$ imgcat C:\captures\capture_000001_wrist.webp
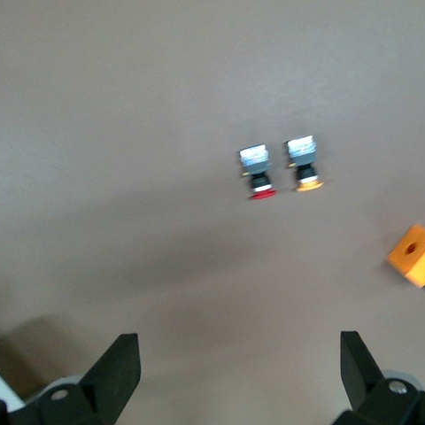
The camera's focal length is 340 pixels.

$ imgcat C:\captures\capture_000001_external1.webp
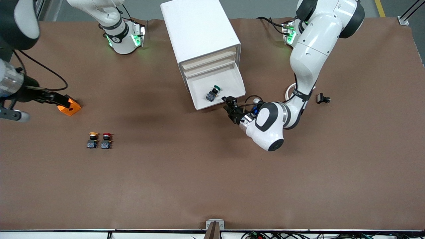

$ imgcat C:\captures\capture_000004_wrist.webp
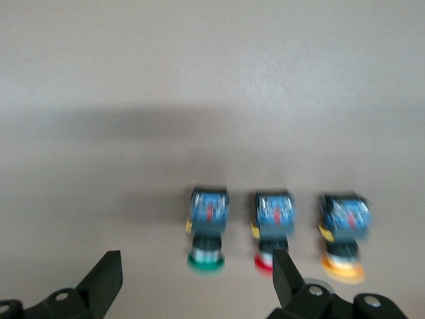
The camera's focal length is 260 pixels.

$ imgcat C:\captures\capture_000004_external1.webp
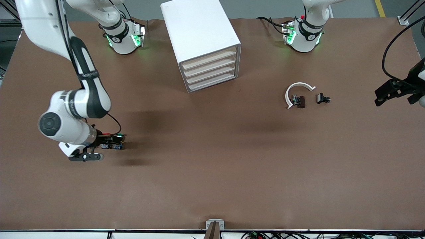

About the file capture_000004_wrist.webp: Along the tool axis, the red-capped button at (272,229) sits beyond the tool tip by 71 mm.
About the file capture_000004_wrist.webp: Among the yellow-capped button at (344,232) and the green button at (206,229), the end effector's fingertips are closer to the green button.
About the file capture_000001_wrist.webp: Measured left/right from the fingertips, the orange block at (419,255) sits 241 mm to the right.
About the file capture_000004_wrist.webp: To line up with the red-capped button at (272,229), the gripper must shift right.
